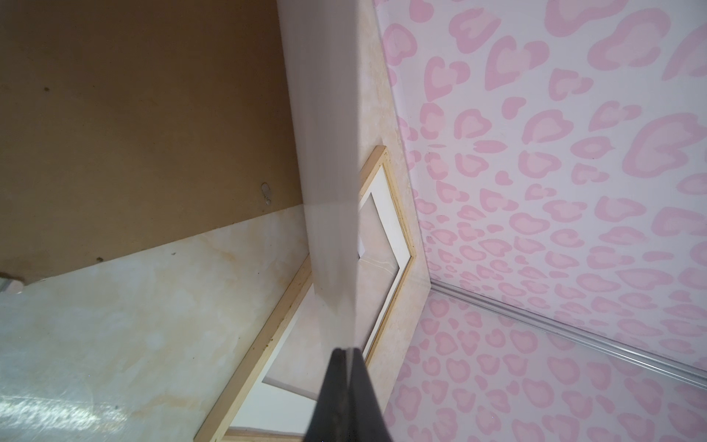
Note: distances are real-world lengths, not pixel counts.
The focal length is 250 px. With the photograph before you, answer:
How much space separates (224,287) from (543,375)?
3.011ft

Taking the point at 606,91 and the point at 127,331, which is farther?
the point at 606,91

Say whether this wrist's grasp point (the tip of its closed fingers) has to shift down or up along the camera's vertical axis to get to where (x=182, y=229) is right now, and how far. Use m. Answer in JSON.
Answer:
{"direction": "up", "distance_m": 0.044}

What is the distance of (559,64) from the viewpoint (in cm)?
33.5

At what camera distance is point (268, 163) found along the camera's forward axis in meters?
0.262

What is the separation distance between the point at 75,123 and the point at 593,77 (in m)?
0.539

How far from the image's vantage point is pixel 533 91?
14.62 inches

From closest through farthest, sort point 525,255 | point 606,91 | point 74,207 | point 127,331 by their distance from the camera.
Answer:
point 74,207
point 127,331
point 606,91
point 525,255

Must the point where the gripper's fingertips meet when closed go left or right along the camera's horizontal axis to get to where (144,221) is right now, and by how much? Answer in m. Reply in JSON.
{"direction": "left", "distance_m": 0.149}

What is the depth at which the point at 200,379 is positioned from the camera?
0.247 m

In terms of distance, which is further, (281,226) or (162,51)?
(281,226)

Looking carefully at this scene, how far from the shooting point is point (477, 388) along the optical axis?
0.756 m

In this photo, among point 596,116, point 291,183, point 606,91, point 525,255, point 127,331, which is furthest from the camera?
point 525,255

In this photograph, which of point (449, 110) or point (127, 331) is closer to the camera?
point (127, 331)

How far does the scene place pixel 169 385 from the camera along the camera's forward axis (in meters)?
0.224

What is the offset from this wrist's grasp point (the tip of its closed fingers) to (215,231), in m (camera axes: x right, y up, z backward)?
(-0.119, 0.042, -0.137)

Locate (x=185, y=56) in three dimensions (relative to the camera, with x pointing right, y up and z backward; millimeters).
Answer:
(-119, 115, -185)

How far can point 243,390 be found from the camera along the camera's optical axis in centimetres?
26.9

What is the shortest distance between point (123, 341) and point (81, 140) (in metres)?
0.139

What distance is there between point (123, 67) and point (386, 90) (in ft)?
1.181

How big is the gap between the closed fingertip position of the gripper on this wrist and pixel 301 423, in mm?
411

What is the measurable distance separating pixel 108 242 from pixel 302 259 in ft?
0.655

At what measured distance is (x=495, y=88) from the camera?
39.1 centimetres

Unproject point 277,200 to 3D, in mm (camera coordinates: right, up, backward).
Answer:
(-76, 21, -281)

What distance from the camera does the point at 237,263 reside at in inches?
10.09

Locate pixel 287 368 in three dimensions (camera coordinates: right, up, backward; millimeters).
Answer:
(-81, -197, -352)

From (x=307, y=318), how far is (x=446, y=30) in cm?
44.9
